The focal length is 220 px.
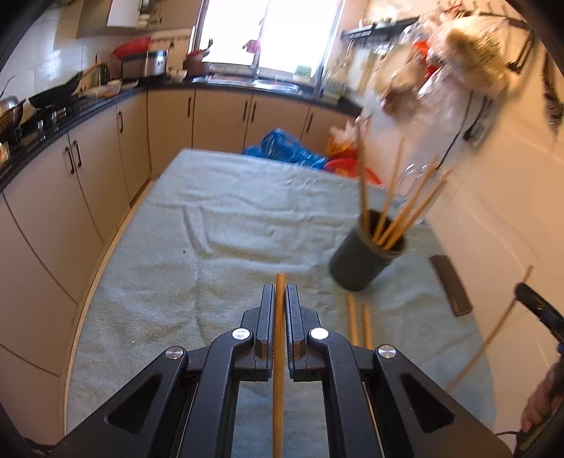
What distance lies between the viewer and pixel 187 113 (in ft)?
3.81

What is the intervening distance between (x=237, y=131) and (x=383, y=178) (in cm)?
94.5

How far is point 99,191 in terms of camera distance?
32.10 inches

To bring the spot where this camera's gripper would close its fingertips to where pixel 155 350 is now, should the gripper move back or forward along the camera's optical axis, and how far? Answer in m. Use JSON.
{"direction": "forward", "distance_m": 0.053}

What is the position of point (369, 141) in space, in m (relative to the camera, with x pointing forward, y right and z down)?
(1.107, 0.519, -0.546)

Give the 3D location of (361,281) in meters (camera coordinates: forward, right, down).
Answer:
(0.293, 0.117, 0.067)

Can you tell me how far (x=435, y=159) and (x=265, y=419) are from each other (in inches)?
35.18

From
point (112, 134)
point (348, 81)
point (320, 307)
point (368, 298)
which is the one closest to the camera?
point (320, 307)

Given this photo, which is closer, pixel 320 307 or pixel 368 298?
pixel 320 307

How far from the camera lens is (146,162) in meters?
1.32

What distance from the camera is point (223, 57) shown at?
134.3 cm

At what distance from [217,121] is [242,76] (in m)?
0.60

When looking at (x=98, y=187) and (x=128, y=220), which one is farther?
(x=128, y=220)

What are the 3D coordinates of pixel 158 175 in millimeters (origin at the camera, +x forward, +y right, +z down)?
(1470, -960, -470)

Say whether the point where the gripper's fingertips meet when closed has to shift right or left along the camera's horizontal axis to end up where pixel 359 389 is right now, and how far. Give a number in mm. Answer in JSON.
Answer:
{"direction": "right", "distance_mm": 24}

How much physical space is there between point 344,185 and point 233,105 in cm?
102.9

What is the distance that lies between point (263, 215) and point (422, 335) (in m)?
0.35

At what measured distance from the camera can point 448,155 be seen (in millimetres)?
558

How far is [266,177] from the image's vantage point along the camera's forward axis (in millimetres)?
475

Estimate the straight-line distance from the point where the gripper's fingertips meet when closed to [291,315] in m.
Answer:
0.04

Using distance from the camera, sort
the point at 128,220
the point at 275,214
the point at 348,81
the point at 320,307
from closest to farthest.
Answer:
the point at 320,307
the point at 275,214
the point at 128,220
the point at 348,81

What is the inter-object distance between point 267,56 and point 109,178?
1.53m

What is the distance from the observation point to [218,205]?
1.221ft

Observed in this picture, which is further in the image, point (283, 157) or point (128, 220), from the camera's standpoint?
point (128, 220)

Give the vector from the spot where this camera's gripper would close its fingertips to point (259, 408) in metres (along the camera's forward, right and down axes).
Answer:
(0.040, -0.022, 0.145)

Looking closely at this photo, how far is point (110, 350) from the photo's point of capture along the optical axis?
6.34 inches

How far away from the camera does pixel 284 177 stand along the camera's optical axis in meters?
0.50
